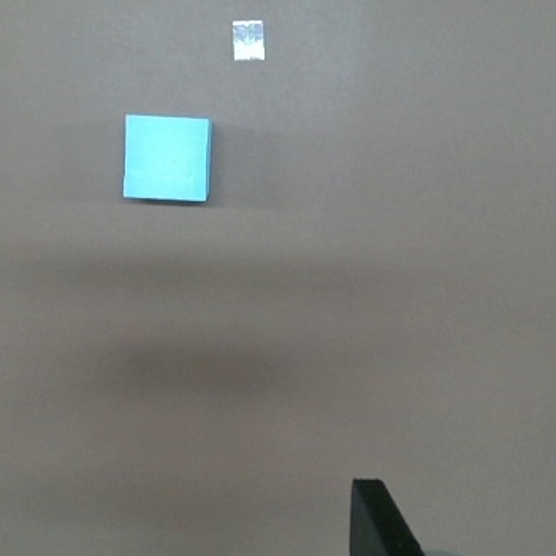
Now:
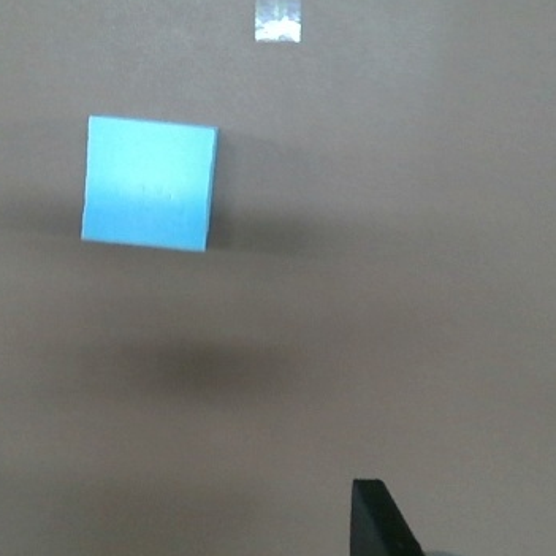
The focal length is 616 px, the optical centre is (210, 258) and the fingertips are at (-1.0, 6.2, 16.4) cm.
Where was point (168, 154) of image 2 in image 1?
[178, 137]
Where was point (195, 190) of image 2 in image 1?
[198, 160]
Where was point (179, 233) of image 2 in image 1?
[188, 191]
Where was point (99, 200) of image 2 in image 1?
[134, 169]
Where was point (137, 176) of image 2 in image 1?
[158, 152]
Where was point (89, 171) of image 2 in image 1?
[127, 151]
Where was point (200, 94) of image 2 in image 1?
[198, 99]
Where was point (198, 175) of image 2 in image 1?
[199, 150]
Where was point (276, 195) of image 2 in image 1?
[255, 167]
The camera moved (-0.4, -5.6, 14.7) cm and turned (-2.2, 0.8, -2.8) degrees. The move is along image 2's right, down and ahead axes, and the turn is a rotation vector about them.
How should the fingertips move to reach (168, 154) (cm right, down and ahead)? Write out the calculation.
In image 1: (178, 137)
Lens distortion: small
Without the rotation = (178, 137) rotated by (2.2, -0.8, 2.8) degrees = (176, 110)
Disparity in y = 110 - 154 = -44 px
Pixels from centre = 110 - 258 = -148 px
Depth = (focal length * move down - pixels from centre * move ahead) / disparity = (616 * (-5.6) - (-148) * 14.7) / (-44) = (-3449.6 - (-2175.6)) / (-44) = -1274 / (-44) = 29.0 cm
Right of the camera = (x - centre x) * depth / focal length = (168 - 210) * 29.0 / 616 = -2.0 cm
Down from the camera = (y - centre y) * depth / focal length = (154 - 258) * 29.0 / 616 = -4.9 cm
From the fingertips = (right, down, depth) - fingertips = (-2.0, -4.9, 29.0) - (-1.0, 6.2, 16.4) = (-1.0, -11.1, 12.6) cm
Would the fingertips close on that exact spot? no
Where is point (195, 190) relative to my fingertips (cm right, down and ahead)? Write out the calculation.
In image 1: (198, 160)
Lens distortion: small
Without the rotation = (198, 160) rotated by (2.2, -0.8, 2.8) degrees = (195, 135)
Disparity in y = 135 - 190 = -55 px
Pixels from centre = 135 - 258 = -123 px
Depth = (focal length * move down - pixels from centre * move ahead) / disparity = (616 * (-5.6) - (-123) * 14.7) / (-55) = (-3449.6 - (-1808.1)) / (-55) = -1641.5 / (-55) = 29.8 cm
Right of the camera = (x - centre x) * depth / focal length = (195 - 210) * 29.8 / 616 = -0.7 cm
Down from the camera = (y - centre y) * depth / focal length = (190 - 258) * 29.8 / 616 = -3.3 cm
From the fingertips = (right, down, depth) - fingertips = (-0.7, -3.3, 29.8) - (-1.0, 6.2, 16.4) = (0.3, -9.5, 13.4) cm
Would the fingertips close on that exact spot? no
